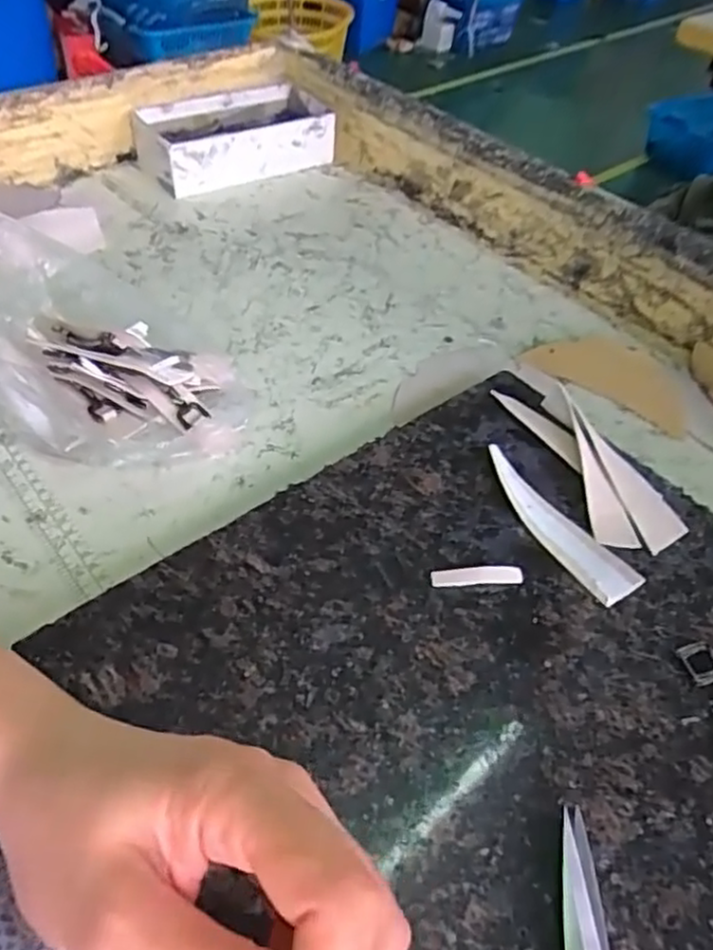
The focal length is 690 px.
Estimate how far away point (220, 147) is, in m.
0.70
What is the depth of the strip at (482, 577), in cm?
37.0
